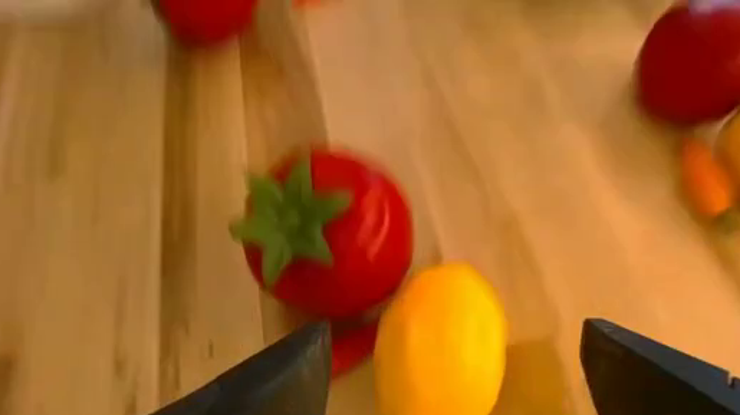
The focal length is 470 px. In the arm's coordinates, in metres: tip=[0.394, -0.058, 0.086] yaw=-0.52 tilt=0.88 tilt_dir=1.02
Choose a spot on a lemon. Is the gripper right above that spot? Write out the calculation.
Lemon: pixel (441, 352)
Where the gripper would land: (446, 394)
Offset right in the image ≈ -0.002 m
Offset up in the image ≈ 0.013 m
Image right, in the arm's axes = (cos(yaw), sin(yaw)) = (cos(-0.52), sin(-0.52)) = (0.868, -0.497)
Image up, in the arm's axes = (-sin(yaw), cos(yaw)) = (0.497, 0.868)
Move = offset right * image right + offset up * image up = -0.002 * (0.868, -0.497) + 0.013 * (0.497, 0.868) = (0.005, 0.012) m
Goal = tip + move = (0.394, -0.058) + (0.005, 0.012) = (0.399, -0.046) m
Distance to move = sqrt(0.005^2 + 0.012^2) = 0.013 m
Lined up (within 0.02 m)? 0.013 < 0.02, so yes
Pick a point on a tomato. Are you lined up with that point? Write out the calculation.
Tomato: pixel (325, 229)
Where the gripper would land: (446, 394)
Offset right in the image ≈ -0.042 m
Offset up in the image ≈ 0.052 m
Image right, in the arm's axes = (cos(yaw), sin(yaw)) = (cos(-0.52), sin(-0.52)) = (0.868, -0.497)
Image up, in the arm's axes = (-sin(yaw), cos(yaw)) = (0.497, 0.868)
Move = offset right * image right + offset up * image up = -0.042 * (0.868, -0.497) + 0.052 * (0.497, 0.868) = (-0.011, 0.066) m
Goal = tip + move = (0.394, -0.058) + (-0.011, 0.066) = (0.383, 0.008) m
Distance to move = sqrt((-0.011)^2 + 0.066^2) = 0.067 m
Lined up (within 0.02 m)? 0.067 >= 0.02, so no
